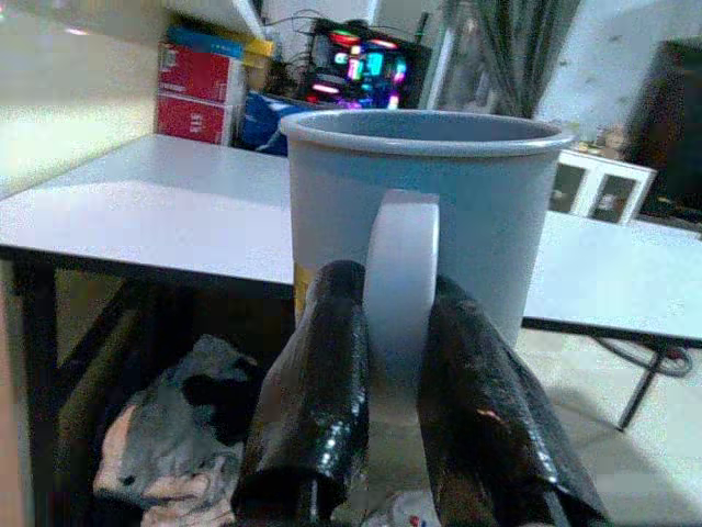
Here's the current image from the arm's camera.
What's the distance to the spot at column 314, row 320 from the camera position? Use centimeters. Answer: 7.5
What's the distance to the spot at column 241, row 97 from the camera position? Use centimeters. Answer: 115.6
What's the distance to the spot at column 155, row 380 from the camera position? Use centimeters. Answer: 89.5
What's the distance to the spot at column 267, row 97 from the camera position? Use centimeters. Answer: 112.1
What's the distance to the spot at column 381, row 328 from the camera position? Use centimeters. Answer: 7.7
What's the distance to the spot at column 151, row 335 from the camera position? Use centimeters. Answer: 101.1
How far is the spot at column 145, row 77 from me, looking through this camera? Use centimeters. Answer: 88.7
